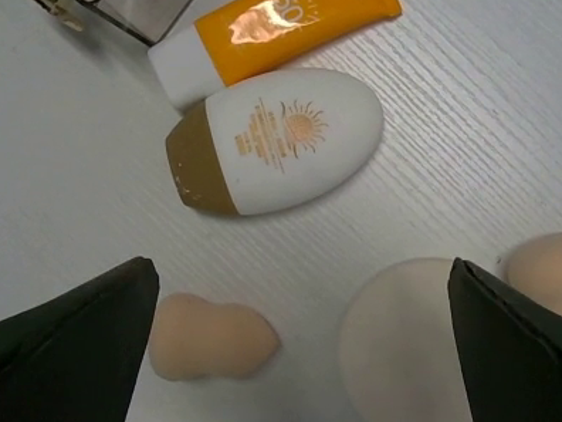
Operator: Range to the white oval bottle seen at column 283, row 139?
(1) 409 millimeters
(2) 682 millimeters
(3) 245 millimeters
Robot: 3
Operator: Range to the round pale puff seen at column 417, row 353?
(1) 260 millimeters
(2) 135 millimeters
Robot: 1
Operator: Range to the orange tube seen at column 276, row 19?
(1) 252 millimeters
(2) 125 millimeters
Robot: 1
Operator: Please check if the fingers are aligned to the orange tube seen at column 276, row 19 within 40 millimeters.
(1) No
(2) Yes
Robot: 2
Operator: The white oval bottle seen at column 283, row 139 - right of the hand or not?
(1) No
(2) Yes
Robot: 1
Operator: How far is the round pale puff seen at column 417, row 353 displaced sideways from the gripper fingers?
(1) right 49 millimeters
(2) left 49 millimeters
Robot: 1
